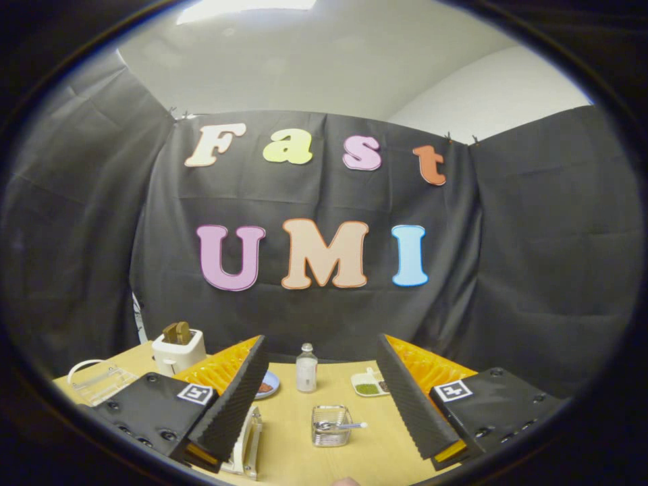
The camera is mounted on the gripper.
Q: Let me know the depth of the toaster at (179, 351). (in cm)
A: I'd estimate 41.7cm.
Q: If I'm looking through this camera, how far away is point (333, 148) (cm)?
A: 106.1cm from the camera.
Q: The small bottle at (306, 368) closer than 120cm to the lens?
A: Yes.
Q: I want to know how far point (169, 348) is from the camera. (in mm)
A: Depth: 413mm.
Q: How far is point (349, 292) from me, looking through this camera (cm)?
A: 90.5cm from the camera.
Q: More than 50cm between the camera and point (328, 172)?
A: Yes.
